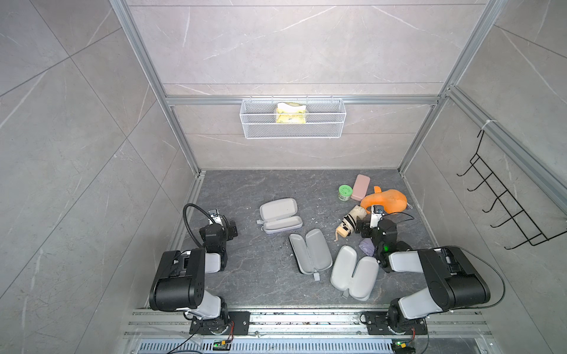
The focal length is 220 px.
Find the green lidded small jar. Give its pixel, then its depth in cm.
(345, 191), 107.2 cm
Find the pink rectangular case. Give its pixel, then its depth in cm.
(361, 185), 112.8 cm
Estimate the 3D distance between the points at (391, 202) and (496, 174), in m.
0.378
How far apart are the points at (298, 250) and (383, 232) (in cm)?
36.4
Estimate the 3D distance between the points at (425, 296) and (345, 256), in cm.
37.5
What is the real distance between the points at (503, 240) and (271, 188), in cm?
92.0
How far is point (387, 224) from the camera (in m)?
0.744
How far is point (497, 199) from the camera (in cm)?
70.0
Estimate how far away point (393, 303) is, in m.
0.682
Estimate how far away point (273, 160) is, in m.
1.229
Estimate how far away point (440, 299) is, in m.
0.465
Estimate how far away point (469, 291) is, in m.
0.445
